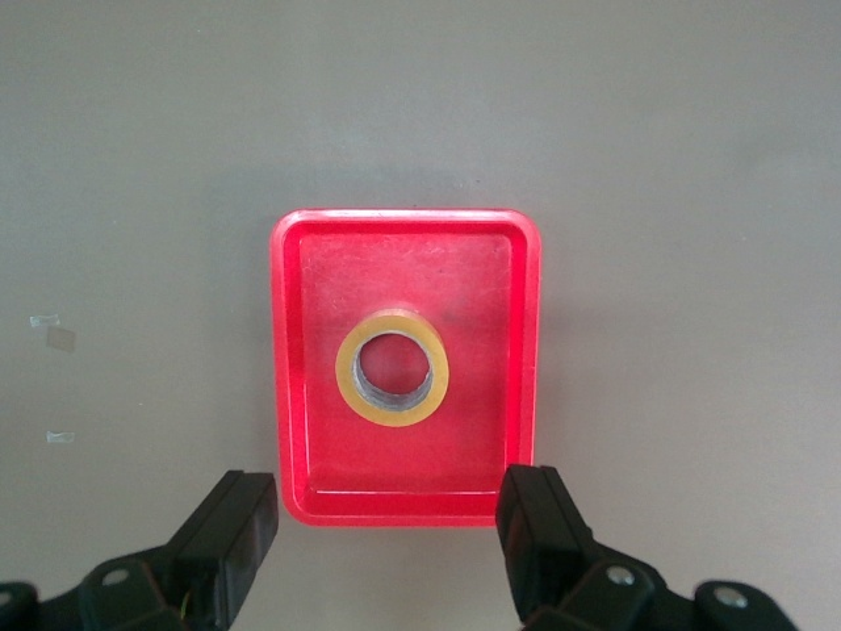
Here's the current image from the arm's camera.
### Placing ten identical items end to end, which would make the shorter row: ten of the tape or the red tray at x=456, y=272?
The tape.

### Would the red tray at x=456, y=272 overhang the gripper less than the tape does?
No.

